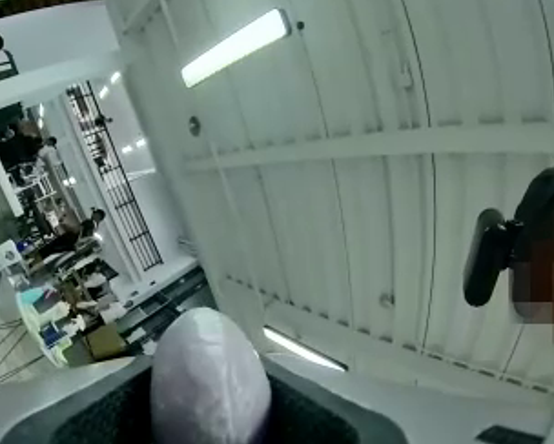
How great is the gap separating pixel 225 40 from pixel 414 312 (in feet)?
8.512

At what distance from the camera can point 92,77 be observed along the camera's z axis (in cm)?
245.2

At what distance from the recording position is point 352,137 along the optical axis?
1893mm

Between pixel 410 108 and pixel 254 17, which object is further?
pixel 254 17

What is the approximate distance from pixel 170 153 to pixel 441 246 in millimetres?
3074

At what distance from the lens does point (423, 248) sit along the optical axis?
6.514 feet

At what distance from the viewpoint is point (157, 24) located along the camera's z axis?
252.3 centimetres

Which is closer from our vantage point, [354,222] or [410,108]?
[410,108]

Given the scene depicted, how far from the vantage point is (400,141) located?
171.0cm

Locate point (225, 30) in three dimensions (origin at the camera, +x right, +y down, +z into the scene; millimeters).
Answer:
(-367, -1703, 2116)

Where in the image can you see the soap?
(210, 423)

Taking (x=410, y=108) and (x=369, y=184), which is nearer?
(x=410, y=108)

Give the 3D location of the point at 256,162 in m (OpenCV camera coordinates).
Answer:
(-0.181, -0.547, 2.524)

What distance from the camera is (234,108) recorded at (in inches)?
99.17

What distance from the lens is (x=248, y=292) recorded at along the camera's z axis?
12.549 ft

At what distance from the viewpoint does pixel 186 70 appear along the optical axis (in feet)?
7.128

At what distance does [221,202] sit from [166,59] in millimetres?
1870

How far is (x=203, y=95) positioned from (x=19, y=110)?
2595 mm
